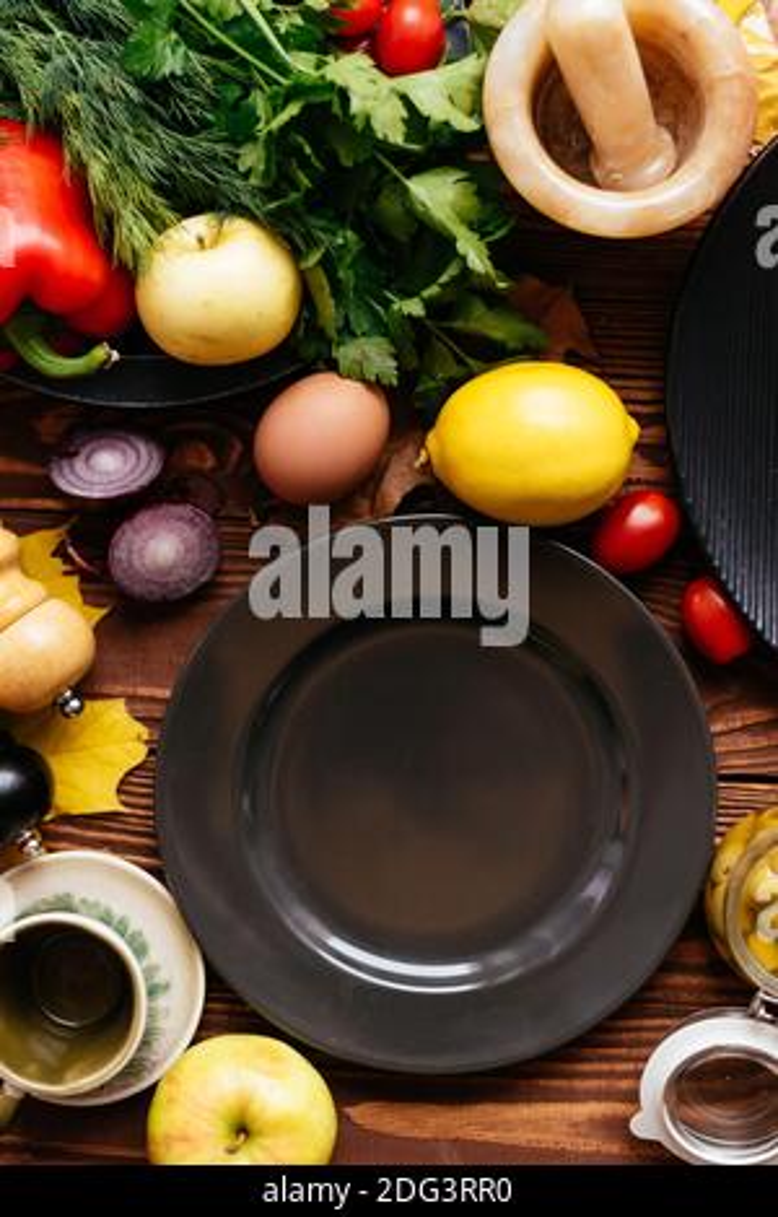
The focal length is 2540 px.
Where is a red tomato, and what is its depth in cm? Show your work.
Location: (636, 533)
Edge pixels: (597, 561), (672, 502)
Apparent size = √((672 - 597)² + (561 - 502)²) = 95 px
Actual size ≈ 3.7 cm
Depth = focal length · actual size / apparent size = 2540 · 3.7 / 95 = 98.9 cm
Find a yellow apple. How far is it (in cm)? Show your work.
Location: (242, 1106)
Edge pixels: (149, 1111), (333, 1104)
Apparent size = √((333 - 149)² + (1111 - 1104)²) = 184 px
Actual size ≈ 7.0 cm
Depth = focal length · actual size / apparent size = 2540 · 7.0 / 184 = 96.6 cm
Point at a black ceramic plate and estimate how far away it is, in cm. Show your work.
Location: (439, 818)
Edge pixels: (164, 855), (709, 787)
Apparent size = √((709 - 164)² + (855 - 787)²) = 549 px
Actual size ≈ 21.8 cm
Depth = focal length · actual size / apparent size = 2540 · 21.8 / 549 = 100.9 cm
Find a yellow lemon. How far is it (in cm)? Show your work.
Location: (532, 442)
Edge pixels: (426, 445), (636, 439)
Apparent size = √((636 - 426)² + (445 - 439)²) = 210 px
Actual size ≈ 7.8 cm
Depth = focal length · actual size / apparent size = 2540 · 7.8 / 210 = 94.3 cm
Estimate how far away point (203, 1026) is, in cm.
100.3
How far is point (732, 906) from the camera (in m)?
0.959
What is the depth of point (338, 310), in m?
0.962
